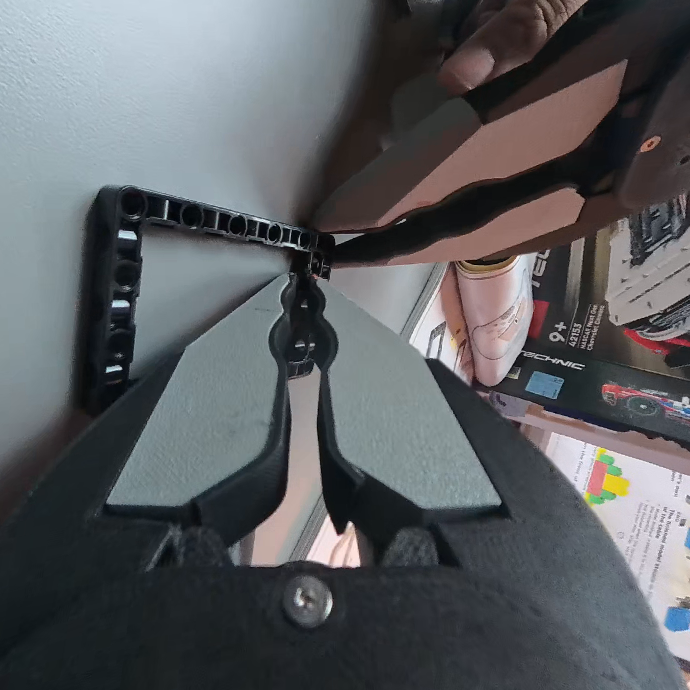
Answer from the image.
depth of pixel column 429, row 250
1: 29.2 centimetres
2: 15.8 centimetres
2
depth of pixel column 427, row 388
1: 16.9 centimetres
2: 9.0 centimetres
2
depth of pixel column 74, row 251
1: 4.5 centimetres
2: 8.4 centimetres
2
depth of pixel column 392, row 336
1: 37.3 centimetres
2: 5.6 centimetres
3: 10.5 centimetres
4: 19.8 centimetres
3
